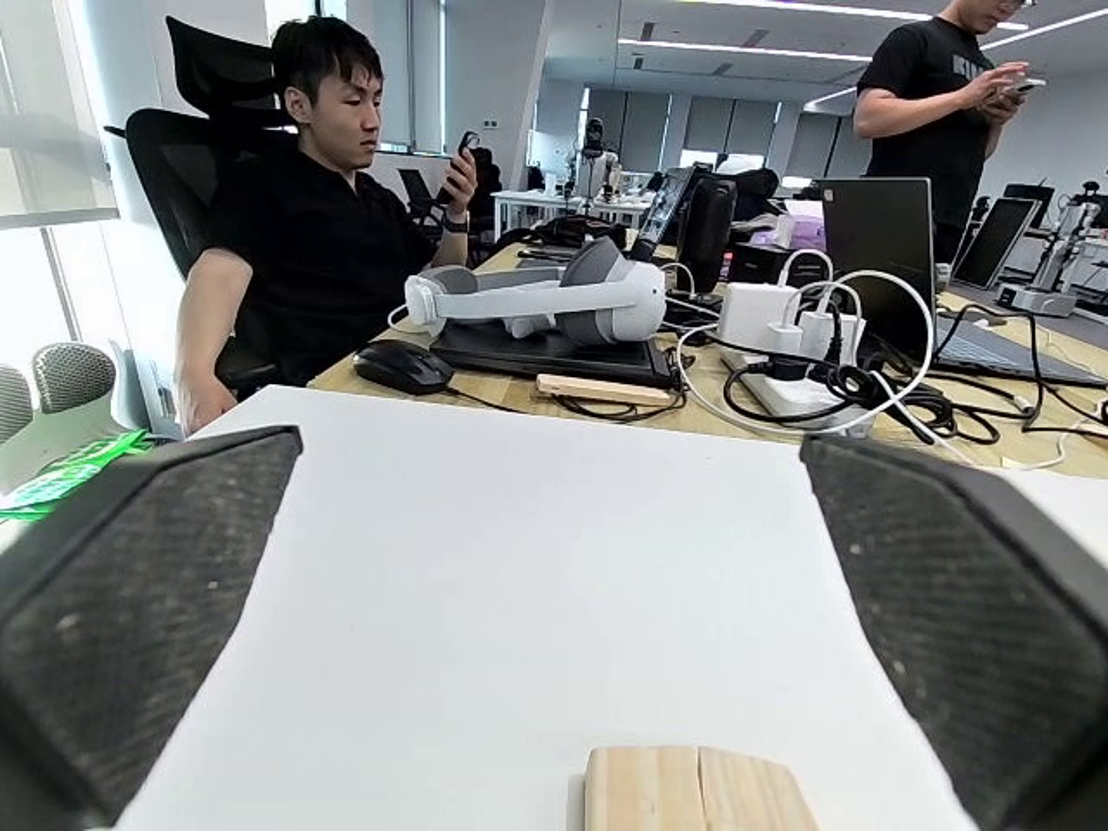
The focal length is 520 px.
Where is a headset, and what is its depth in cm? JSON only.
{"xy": [606, 298], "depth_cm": 54.4}
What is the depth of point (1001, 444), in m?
0.512
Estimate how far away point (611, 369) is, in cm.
55.0
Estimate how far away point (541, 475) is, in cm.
38.4
